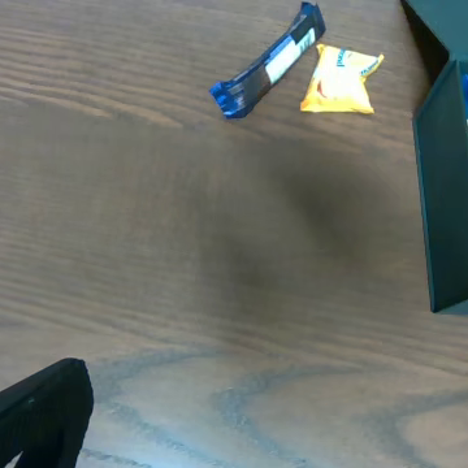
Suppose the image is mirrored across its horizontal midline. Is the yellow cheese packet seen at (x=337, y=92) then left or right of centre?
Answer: Right.
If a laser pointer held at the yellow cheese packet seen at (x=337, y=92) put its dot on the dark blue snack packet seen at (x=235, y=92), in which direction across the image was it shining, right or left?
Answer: Left.
